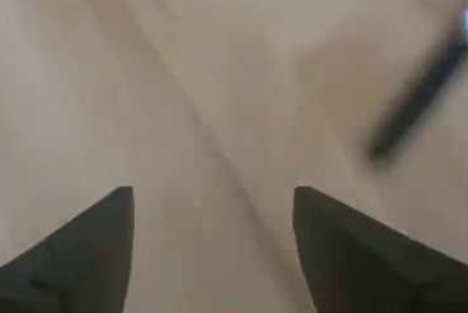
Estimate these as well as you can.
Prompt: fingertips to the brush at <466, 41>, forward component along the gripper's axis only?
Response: 9.4 cm.

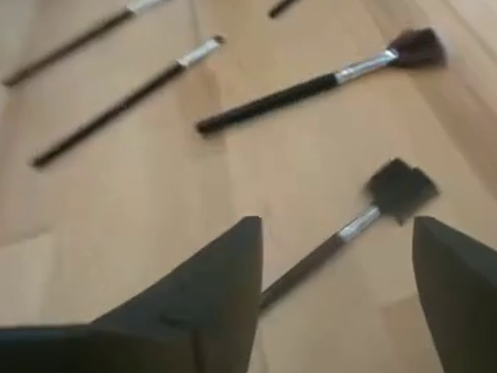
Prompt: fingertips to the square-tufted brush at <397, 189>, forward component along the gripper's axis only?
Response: 9.2 cm.

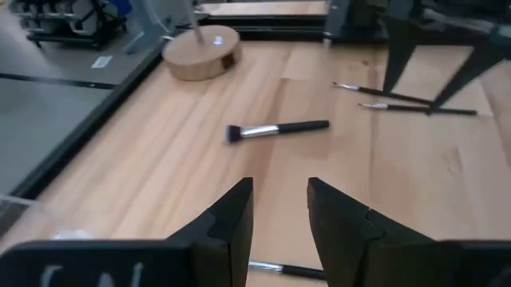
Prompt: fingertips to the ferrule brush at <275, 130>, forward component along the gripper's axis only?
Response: 22.3 cm.

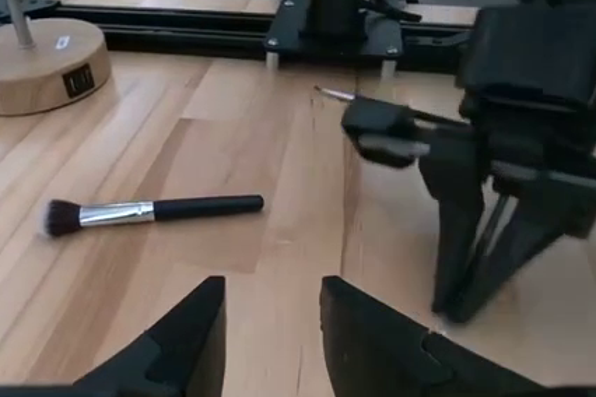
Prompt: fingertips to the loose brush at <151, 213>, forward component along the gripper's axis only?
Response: 16.6 cm.

